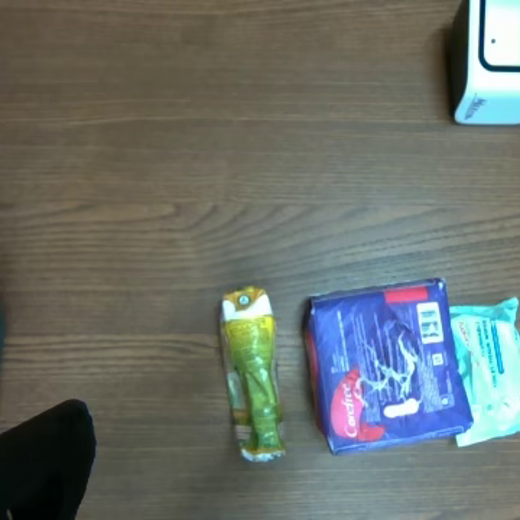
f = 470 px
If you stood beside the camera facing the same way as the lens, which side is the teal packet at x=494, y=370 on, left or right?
Right
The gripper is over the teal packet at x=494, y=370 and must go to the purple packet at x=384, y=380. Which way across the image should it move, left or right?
Left
